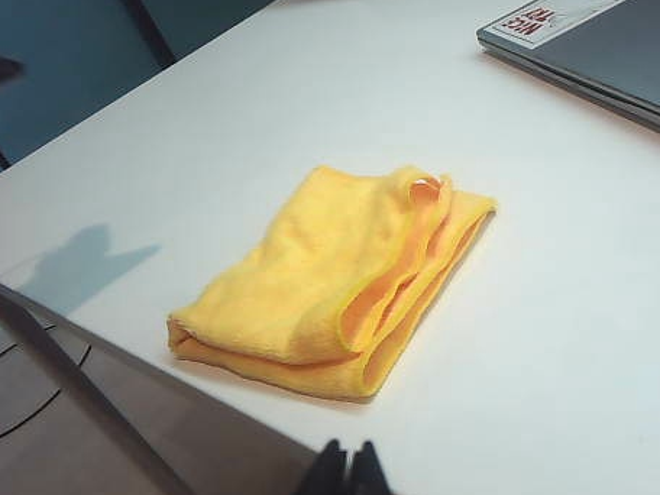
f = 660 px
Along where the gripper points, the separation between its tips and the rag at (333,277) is 220 mm.
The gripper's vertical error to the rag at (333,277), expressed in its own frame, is 133 mm down.
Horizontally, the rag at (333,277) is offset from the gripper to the left.
